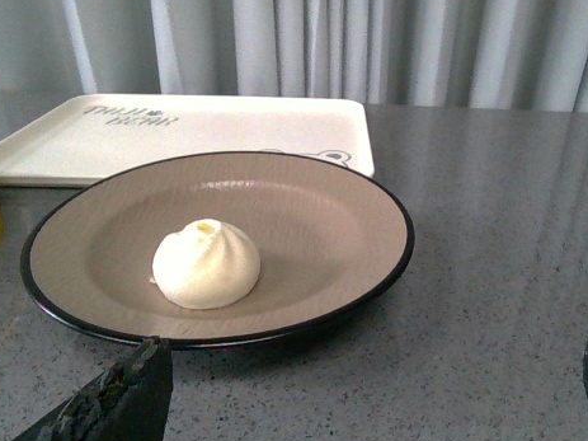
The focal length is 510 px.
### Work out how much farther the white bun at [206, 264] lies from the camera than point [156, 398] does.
That's about 16.9 cm.

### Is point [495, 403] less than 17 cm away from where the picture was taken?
No

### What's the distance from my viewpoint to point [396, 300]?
31.9 cm or so.

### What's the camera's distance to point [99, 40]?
I'd say 71.7 cm.

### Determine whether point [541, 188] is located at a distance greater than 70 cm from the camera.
No

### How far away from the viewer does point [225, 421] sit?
It's 23.8 cm away.

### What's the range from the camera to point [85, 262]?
It's roughly 29.8 cm from the lens.

